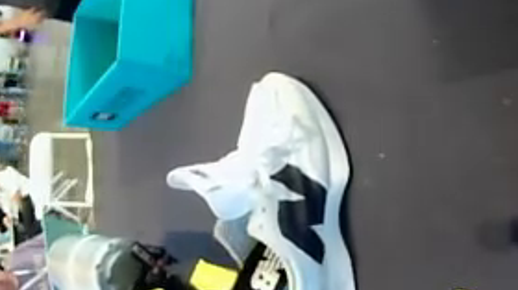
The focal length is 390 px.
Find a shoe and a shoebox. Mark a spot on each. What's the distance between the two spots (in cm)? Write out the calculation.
Shoe: pixel (274, 193), depth: about 36.2 cm
Shoebox: pixel (134, 17), depth: about 55.4 cm
Difference in the image plane: about 36.0 cm
Depth difference = 55.4 - 36.2 = 19.2 cm
Total distance = sqrt(difference in the image plane^2 + depth difference^2) = sqrt(36.0^2 + 19.2^2) = 40.8 cm
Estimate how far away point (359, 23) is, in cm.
40.6
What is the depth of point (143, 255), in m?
0.385
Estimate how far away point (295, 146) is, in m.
0.386
